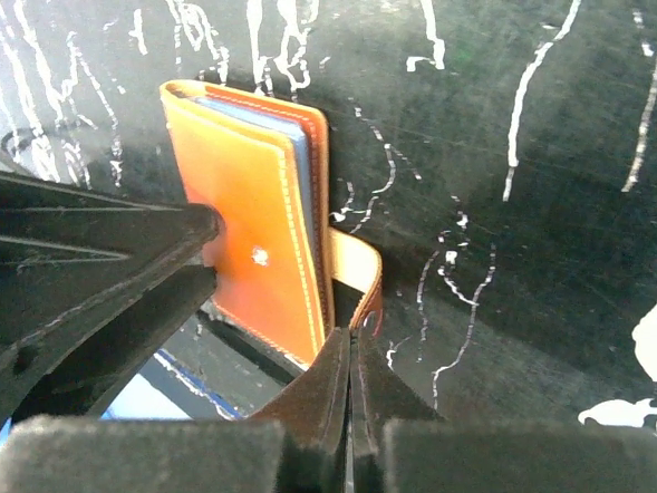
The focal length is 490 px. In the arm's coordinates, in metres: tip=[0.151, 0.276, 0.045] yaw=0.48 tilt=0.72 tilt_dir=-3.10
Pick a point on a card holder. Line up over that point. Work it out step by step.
Card holder: at (249, 138)
Going straight down, the gripper lands at: (407, 286)
Offset right in the image: about -0.047 m
Offset up in the image: about 0.049 m
Image right, in the arm's axes = (cos(yaw), sin(yaw)) = (cos(0.48), sin(0.48)) = (0.887, 0.462)
Image up, in the arm's axes = (-sin(yaw), cos(yaw)) = (-0.462, 0.887)
Move = offset right * image right + offset up * image up = -0.047 * (0.887, 0.462) + 0.049 * (-0.462, 0.887) = (-0.064, 0.022) m
New position = tip + move = (0.151, 0.276) + (-0.064, 0.022) = (0.087, 0.298) m
Length of the move = sqrt((-0.064)^2 + 0.022^2) = 0.068 m
Lined up already (within 0.02 m)? 0.068 >= 0.02, so no
